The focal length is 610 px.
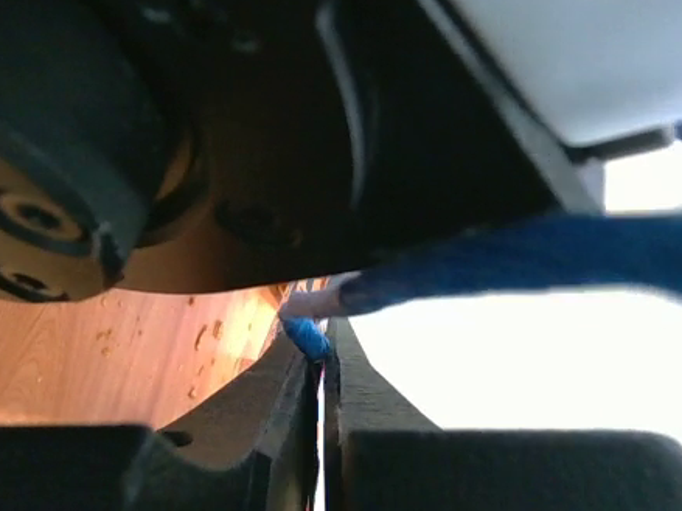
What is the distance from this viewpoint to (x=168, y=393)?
40.1 cm

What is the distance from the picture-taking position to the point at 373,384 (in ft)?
0.32

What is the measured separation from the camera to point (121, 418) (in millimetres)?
340

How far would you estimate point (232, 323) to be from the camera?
511 mm

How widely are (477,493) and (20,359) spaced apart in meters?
0.25

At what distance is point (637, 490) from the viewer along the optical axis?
0.103 ft

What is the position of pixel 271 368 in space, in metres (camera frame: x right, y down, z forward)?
(-0.012, 0.019, 0.104)

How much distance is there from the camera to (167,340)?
38.2 cm

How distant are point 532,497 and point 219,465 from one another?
2.0 centimetres

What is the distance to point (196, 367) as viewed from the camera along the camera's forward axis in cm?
44.3

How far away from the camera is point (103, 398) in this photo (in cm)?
31.3

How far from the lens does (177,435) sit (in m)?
0.07

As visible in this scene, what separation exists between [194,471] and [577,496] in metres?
0.03

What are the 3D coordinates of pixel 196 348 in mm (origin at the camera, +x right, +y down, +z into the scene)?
(-103, 67, 435)

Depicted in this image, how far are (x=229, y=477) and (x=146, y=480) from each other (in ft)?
0.04

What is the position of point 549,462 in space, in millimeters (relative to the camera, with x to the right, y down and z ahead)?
(11, 11, 32)
